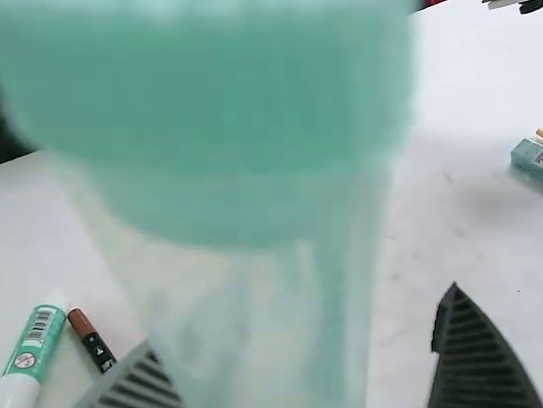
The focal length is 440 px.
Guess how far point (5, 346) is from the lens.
29.2 centimeters.
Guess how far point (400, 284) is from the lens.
25.0 centimeters.
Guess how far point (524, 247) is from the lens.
24.7 centimeters.
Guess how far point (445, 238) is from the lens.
26.5 centimeters.
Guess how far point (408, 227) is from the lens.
27.7 centimeters.
